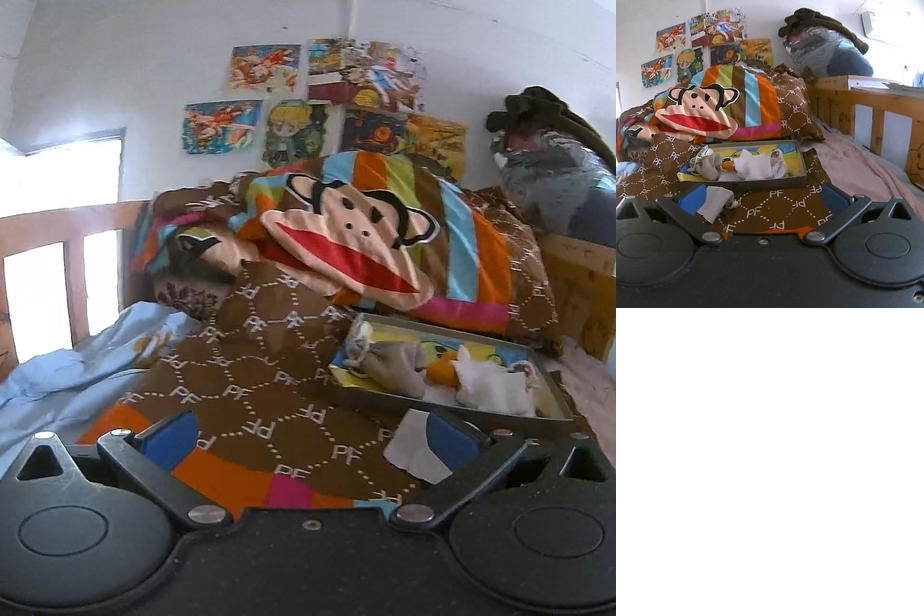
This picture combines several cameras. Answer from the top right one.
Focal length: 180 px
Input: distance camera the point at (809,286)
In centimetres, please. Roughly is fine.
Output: Its depth is about 4 cm.
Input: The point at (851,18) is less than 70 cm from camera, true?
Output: No
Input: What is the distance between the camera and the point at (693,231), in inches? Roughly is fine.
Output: It's about 2 in away.
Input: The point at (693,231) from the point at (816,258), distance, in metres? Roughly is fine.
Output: Somewhere around 0.05 m.
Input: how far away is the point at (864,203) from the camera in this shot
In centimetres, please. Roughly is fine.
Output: Close to 8 cm.
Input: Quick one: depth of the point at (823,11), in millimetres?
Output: The depth is 1244 mm.
